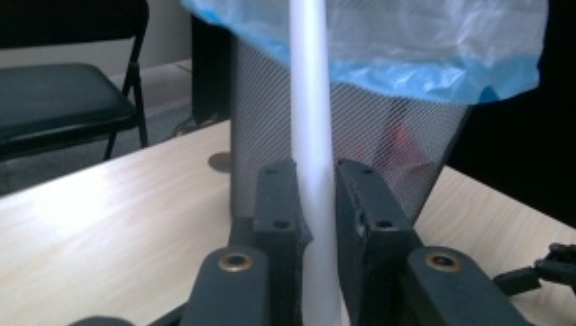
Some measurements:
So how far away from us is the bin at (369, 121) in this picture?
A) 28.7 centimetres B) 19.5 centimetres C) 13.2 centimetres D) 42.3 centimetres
A
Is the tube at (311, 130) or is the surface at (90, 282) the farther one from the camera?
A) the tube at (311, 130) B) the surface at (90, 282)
B
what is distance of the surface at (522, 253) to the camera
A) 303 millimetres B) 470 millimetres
B
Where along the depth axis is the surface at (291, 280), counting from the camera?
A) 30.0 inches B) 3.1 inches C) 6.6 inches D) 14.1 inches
B
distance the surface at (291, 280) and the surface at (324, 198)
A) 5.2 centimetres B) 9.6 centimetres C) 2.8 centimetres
C
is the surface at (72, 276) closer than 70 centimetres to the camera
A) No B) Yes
B
